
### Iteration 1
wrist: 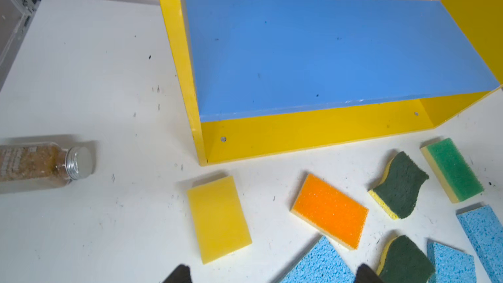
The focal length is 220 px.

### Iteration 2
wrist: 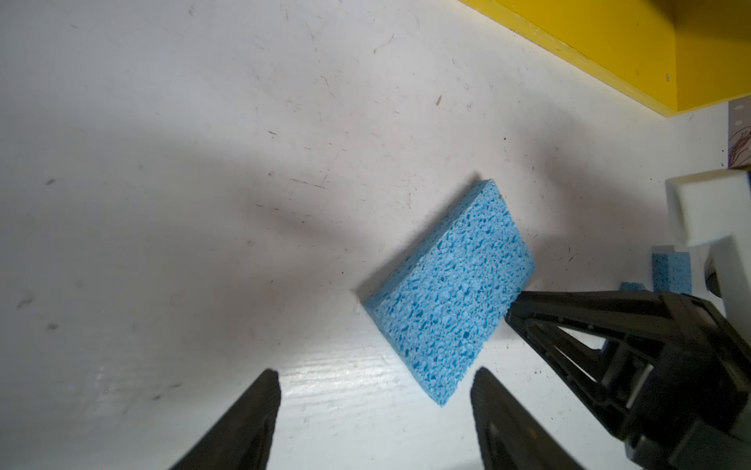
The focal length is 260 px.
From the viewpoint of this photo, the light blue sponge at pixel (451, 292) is 6.3 inches away.
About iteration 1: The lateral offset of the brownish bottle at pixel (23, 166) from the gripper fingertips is 12.0 inches left.
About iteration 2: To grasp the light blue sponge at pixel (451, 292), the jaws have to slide right.
